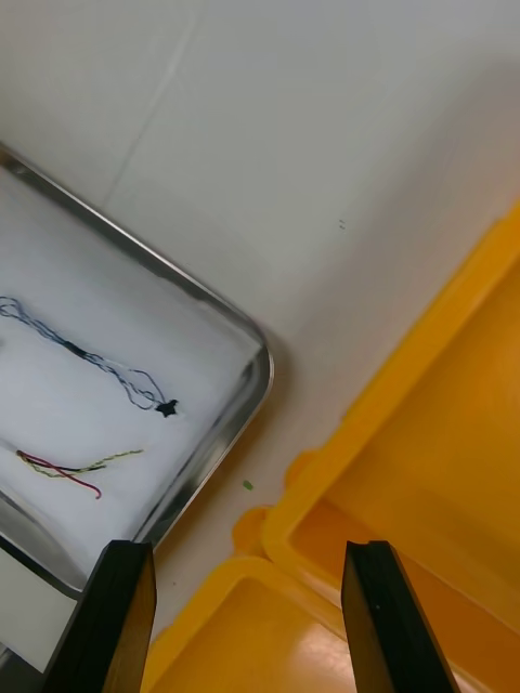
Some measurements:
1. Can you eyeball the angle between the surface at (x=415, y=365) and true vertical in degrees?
89°
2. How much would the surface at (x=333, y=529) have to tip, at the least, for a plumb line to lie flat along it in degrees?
4°
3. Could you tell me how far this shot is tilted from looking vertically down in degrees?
14°
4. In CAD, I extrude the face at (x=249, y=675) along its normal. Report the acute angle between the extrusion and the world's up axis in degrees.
1°
